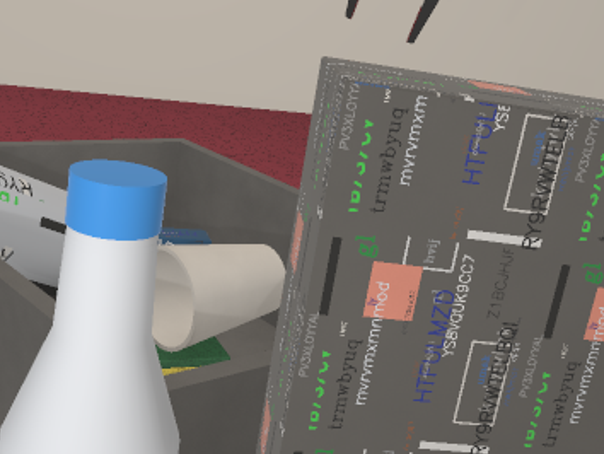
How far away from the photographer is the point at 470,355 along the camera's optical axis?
32.4 centimetres

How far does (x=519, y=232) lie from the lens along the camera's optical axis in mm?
312

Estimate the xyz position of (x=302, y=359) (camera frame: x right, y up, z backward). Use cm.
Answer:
(0.0, -4.7, -31.8)

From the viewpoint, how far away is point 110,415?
0.932 ft

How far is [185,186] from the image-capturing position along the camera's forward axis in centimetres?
83.3

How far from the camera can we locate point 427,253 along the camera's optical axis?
0.310 metres

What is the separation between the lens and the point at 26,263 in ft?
2.182

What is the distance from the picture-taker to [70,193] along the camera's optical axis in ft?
0.905

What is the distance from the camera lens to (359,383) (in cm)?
32.3
